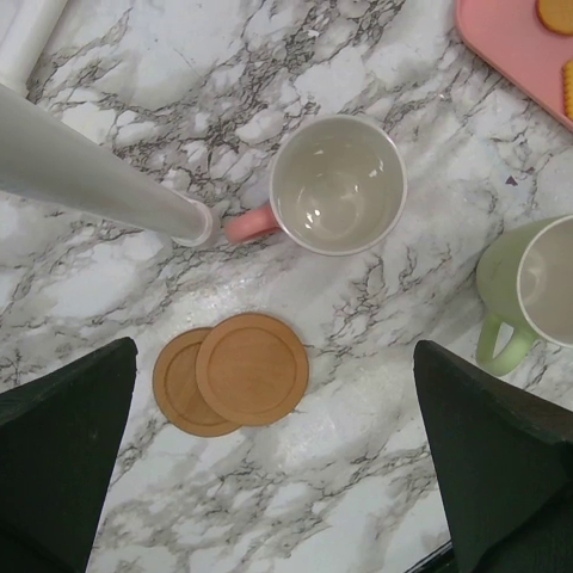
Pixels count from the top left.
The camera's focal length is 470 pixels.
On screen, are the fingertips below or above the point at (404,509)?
Above.

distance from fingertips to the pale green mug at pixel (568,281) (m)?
0.286 meters.

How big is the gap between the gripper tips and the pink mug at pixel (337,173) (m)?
0.236 meters.

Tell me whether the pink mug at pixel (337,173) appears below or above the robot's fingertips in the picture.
Above.

